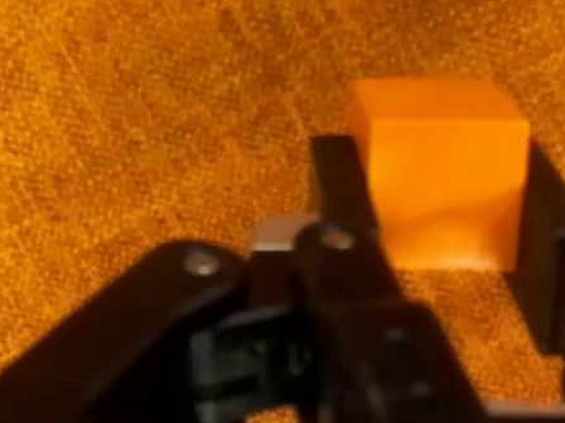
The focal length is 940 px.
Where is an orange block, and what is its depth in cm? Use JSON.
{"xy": [442, 129], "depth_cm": 14.8}
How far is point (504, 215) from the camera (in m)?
0.150
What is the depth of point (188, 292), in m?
0.114
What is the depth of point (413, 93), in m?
0.161
